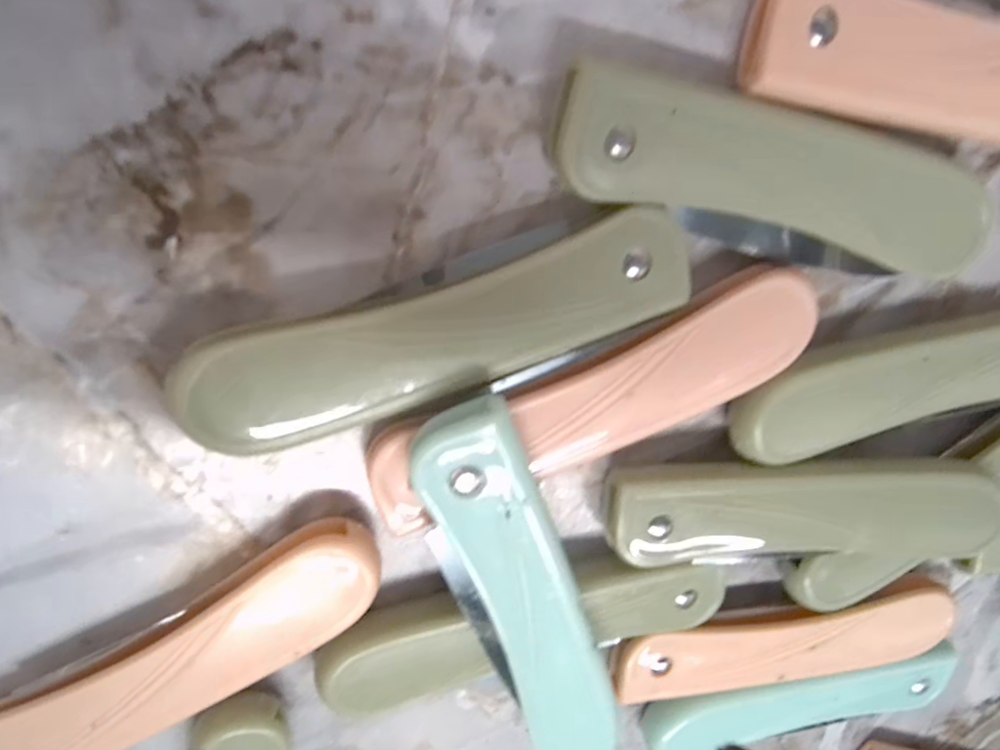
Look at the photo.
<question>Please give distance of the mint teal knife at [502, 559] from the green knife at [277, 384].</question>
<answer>0.054 m</answer>
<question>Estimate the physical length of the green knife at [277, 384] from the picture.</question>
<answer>0.097 m</answer>
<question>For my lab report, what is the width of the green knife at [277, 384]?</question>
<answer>0.019 m</answer>
